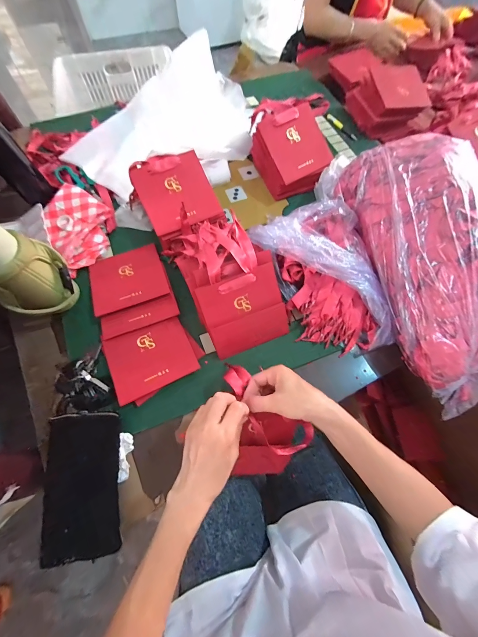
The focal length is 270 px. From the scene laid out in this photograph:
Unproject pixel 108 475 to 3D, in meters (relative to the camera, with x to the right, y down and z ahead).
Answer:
(-0.196, 0.235, 0.398)

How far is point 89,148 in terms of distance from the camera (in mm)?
615

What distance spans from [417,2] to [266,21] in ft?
3.736

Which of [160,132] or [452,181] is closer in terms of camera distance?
[452,181]

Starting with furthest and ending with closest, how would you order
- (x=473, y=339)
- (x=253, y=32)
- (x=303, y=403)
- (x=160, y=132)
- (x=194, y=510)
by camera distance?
1. (x=253, y=32)
2. (x=160, y=132)
3. (x=473, y=339)
4. (x=303, y=403)
5. (x=194, y=510)

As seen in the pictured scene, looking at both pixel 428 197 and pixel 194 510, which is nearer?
pixel 194 510

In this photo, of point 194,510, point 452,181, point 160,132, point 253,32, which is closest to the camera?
point 194,510

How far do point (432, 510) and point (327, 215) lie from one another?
18.97 inches

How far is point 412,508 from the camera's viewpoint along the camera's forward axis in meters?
0.346

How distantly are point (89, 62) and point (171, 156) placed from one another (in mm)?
983

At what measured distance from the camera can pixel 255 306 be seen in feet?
1.532

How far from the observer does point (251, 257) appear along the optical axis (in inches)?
17.74

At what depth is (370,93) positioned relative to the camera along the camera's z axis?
0.686 m

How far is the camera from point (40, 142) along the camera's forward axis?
664 mm

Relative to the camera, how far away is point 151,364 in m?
0.465

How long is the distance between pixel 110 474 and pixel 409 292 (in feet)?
1.788

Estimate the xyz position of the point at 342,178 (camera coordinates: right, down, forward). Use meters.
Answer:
(0.216, -0.292, 0.553)

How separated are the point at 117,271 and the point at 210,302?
0.737 ft

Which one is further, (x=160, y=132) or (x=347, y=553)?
(x=160, y=132)

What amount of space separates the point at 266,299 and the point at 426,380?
288mm

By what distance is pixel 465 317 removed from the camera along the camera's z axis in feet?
1.362

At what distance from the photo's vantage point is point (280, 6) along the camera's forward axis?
1591mm

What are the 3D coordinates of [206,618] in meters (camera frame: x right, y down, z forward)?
(-0.048, 0.440, 0.390)
